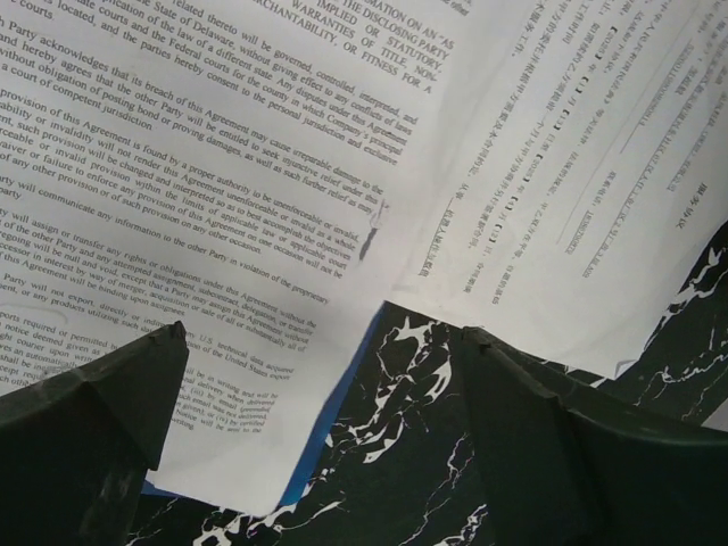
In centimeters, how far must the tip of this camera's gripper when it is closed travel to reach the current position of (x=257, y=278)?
7.9

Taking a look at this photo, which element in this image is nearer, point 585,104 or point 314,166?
point 314,166

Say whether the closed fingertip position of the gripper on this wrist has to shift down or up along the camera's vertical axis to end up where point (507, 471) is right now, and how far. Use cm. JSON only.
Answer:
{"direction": "down", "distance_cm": 2.4}

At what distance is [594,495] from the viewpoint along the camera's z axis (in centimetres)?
7.2

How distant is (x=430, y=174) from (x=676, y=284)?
0.569 feet

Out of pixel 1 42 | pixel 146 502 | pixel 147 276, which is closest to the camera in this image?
pixel 1 42

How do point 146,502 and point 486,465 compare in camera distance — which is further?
point 146,502

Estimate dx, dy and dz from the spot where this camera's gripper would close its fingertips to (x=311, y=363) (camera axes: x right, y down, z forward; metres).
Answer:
(-0.013, 0.026, 0.096)

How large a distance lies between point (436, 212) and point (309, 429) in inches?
5.23

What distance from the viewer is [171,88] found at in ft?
0.58

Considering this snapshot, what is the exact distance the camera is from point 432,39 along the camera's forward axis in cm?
19.5

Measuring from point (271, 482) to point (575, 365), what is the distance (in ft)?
0.62

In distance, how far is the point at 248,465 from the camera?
0.26 meters

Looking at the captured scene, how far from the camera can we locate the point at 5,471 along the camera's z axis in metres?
0.07

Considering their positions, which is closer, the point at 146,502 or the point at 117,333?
the point at 117,333

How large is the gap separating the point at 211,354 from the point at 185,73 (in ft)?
0.40

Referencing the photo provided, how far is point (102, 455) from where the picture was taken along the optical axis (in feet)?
0.31

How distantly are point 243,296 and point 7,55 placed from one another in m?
0.12

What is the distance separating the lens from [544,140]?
22.7 centimetres

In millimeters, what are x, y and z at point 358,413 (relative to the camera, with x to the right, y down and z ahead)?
(-3, 77, 268)

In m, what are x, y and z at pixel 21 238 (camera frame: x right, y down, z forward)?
(-0.133, -0.013, 0.184)

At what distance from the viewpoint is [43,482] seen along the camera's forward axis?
0.248 feet

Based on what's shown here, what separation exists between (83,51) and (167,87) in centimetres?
2.9

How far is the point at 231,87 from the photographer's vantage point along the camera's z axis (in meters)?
0.18

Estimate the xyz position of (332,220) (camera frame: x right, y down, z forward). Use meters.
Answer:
(-0.014, -0.023, 0.215)

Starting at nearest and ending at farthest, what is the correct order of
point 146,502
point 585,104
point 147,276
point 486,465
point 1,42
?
point 486,465 → point 1,42 → point 147,276 → point 585,104 → point 146,502

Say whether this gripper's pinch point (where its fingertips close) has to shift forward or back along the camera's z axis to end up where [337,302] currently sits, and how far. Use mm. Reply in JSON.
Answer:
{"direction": "forward", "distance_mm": 85}
